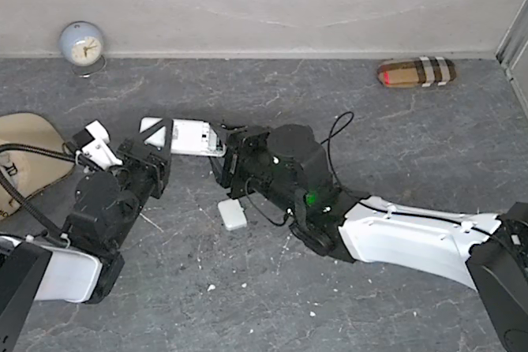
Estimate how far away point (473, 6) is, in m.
1.175
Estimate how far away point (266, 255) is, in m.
0.946
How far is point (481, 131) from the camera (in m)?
1.112
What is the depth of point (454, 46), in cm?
125.7
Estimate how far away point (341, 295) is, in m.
0.904
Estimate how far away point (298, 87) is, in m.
1.187
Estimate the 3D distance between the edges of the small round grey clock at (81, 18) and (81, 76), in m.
0.122
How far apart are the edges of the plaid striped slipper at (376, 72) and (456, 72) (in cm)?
16.0
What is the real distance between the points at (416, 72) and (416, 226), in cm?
64.2
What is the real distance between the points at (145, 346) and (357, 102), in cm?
61.8
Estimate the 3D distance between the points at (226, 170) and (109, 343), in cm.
32.1
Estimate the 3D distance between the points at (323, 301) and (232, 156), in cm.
30.0
